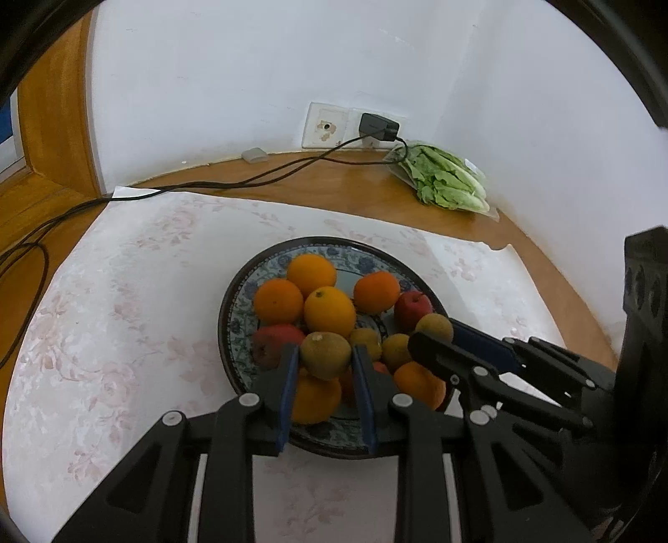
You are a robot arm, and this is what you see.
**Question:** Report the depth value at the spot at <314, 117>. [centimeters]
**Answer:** 36.4

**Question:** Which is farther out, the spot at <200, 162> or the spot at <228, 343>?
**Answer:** spot at <200, 162>

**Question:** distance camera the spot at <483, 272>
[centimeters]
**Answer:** 28.7

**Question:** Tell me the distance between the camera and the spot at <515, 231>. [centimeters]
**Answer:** 45.7

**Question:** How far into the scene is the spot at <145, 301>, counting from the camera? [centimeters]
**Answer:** 16.0

